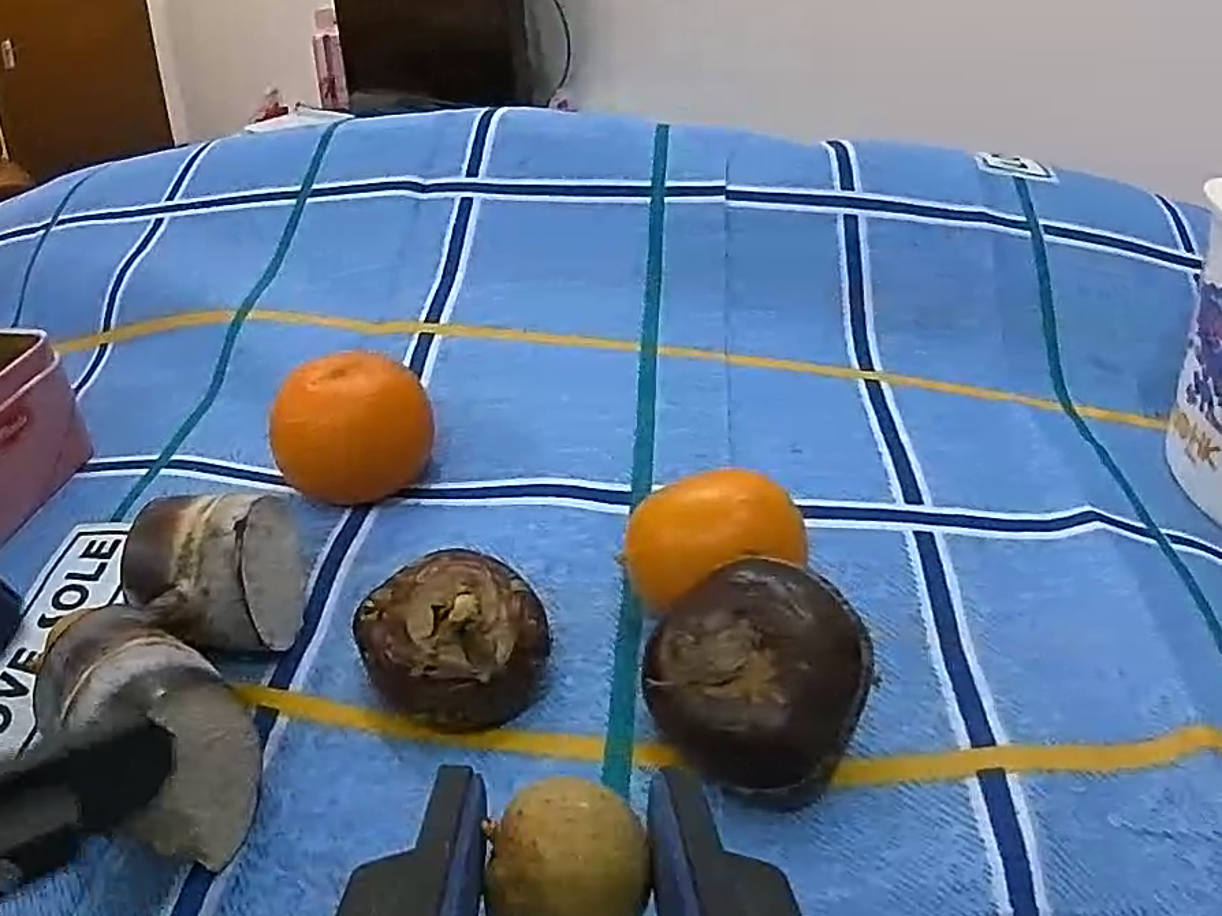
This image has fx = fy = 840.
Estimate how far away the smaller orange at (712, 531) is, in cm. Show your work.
Real size ≈ 4.0 cm
Opposite edges: (622, 561), (795, 504)
Size in the image = sqrt((795 - 622)^2 + (561 - 504)^2) = 182 px
Distance from the camera = focal length * real size / size in the image = 840 * 4.0 / 182 = 18.5 cm
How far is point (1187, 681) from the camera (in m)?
0.15
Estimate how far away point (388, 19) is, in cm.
170.7
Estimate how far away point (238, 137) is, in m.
0.36
